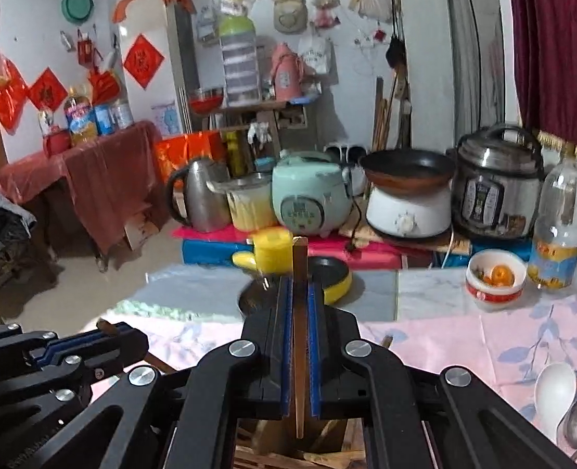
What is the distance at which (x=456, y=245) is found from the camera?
723 millimetres

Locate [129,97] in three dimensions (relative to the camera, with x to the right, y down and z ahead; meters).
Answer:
(-1.298, -1.069, 2.184)

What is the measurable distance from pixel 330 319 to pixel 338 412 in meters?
0.032

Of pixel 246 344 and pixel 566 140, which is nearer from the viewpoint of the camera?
pixel 246 344

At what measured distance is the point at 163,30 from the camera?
184.7 cm

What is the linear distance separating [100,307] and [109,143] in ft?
2.983

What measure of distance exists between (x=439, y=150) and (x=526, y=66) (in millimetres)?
1396

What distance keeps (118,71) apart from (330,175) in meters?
2.603

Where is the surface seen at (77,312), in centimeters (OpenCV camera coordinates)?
(-113.0, 44.2, 141.8)

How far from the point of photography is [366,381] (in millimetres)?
74

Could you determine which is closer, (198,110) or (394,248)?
(394,248)

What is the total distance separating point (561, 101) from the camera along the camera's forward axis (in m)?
0.517

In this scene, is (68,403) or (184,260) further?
(184,260)

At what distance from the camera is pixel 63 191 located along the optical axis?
1.399 m

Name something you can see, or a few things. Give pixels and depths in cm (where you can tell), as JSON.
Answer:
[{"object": "clear bottle", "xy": [558, 230]}, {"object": "small bowl", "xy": [496, 280], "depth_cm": 49.7}, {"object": "white spoon", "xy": [555, 392]}]

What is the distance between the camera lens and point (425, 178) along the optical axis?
66.2cm

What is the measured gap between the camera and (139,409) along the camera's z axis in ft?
0.193

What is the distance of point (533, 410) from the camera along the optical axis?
0.906 feet
